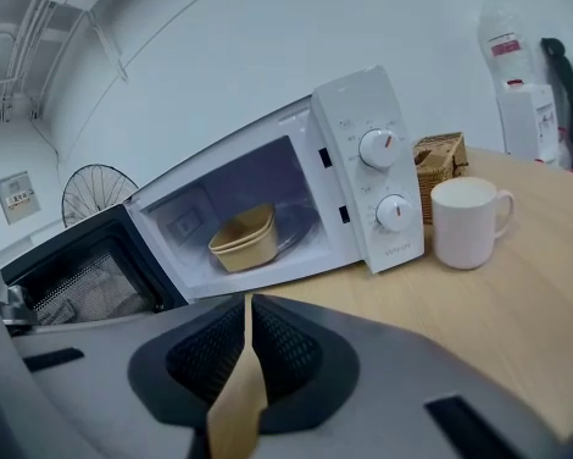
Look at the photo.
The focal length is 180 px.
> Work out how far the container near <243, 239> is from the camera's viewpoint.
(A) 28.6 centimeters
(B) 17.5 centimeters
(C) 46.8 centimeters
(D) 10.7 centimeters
A
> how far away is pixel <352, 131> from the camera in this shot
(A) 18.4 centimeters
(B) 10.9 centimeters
A
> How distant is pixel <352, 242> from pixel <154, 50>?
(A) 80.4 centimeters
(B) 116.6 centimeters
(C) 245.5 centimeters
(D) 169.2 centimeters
D
